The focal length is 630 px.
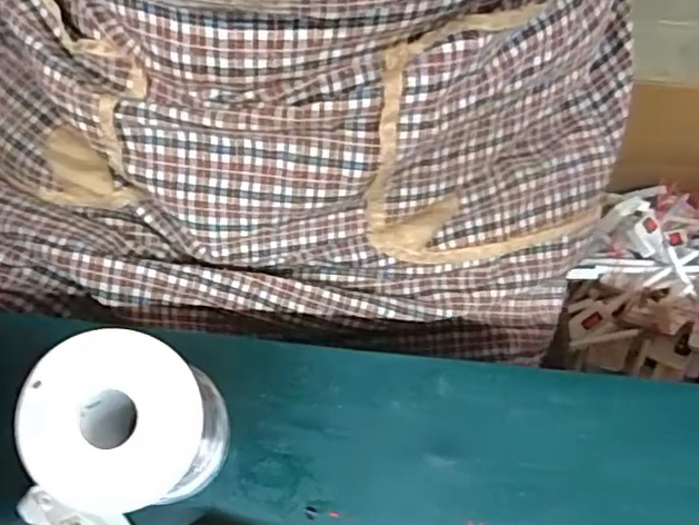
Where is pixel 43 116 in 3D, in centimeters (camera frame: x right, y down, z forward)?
(-18.3, -8.4, 38.0)

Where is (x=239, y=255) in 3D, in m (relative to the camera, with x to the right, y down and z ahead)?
(-0.066, -0.002, 0.373)

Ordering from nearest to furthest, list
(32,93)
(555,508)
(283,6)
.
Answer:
(283,6)
(555,508)
(32,93)

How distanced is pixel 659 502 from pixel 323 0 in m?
0.256

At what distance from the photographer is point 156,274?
1.118 feet

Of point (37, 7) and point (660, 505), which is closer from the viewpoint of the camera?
point (660, 505)

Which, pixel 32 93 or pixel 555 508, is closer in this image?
pixel 555 508

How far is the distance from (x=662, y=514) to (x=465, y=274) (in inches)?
7.04

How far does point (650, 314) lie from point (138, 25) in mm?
574

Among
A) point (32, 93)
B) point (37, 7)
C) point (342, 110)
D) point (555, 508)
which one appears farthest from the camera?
point (32, 93)

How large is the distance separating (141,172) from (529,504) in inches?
10.29

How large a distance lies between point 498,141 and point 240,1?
18.9 cm

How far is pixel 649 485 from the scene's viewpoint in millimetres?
283

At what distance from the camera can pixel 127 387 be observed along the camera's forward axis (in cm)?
22.1

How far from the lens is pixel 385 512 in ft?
0.886

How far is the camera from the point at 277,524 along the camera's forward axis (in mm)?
267

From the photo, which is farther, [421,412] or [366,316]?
[366,316]

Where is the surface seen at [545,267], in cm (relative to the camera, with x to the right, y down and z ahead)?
(12.3, 0.7, 41.2)

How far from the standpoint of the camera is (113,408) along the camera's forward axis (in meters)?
0.217

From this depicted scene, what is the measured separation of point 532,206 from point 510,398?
152mm

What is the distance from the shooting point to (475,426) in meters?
0.285

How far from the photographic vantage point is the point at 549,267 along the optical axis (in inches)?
16.25

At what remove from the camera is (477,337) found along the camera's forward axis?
1.341ft
